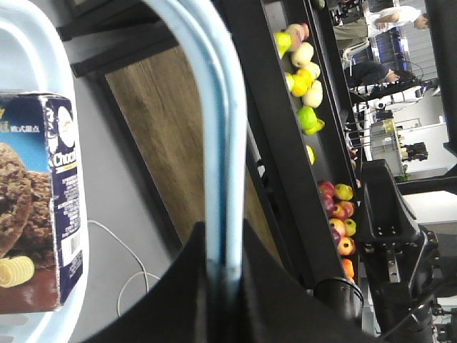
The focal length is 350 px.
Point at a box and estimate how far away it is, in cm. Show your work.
Location: (40, 221)
Opposite edges: (41, 93), (41, 311)
Apparent size = 311 - 93 = 218 px
Physical size ≈ 11.7 cm
Distance = focal length · physical size / apparent size = 350 · 11.7 / 218 = 18.8 cm
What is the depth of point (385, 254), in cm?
35.8
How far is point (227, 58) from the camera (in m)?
0.082
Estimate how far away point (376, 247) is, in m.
0.360
